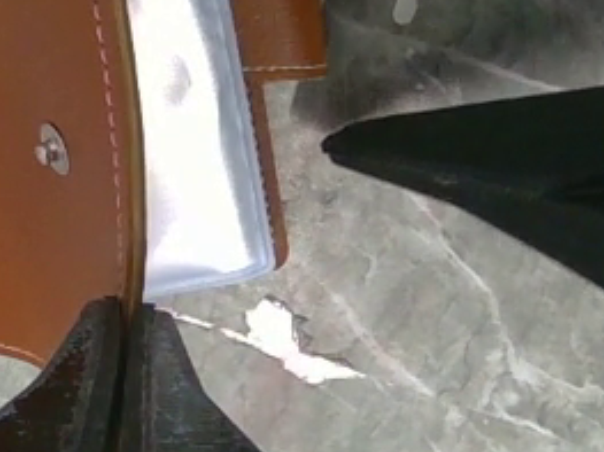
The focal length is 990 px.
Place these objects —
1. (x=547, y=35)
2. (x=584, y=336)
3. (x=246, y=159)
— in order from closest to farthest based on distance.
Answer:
(x=246, y=159)
(x=547, y=35)
(x=584, y=336)

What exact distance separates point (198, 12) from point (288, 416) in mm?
113

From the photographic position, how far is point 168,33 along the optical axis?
0.175 m

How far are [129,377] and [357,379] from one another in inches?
5.60

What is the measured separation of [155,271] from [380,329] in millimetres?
72

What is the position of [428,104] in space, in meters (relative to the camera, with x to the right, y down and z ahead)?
(0.027, -0.027, 0.225)

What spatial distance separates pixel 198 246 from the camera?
7.56 inches

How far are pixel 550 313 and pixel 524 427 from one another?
33mm

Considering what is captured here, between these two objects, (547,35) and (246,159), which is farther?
(547,35)

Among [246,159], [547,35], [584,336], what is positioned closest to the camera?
[246,159]

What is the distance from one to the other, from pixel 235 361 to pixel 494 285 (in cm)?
6.5

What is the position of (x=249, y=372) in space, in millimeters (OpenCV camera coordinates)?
(-13, 35, 240)

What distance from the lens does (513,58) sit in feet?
0.740

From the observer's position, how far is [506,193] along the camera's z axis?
170 mm

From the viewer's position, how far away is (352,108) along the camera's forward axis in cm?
22.1

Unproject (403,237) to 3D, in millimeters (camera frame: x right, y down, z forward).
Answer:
(23, 3, 236)

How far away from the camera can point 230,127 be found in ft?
0.605

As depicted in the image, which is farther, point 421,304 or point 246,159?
point 421,304

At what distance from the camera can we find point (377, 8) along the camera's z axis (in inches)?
8.42

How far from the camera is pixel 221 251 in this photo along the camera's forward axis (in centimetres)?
19.3

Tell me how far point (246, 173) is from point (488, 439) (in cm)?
11.5

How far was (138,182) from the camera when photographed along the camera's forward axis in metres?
0.144
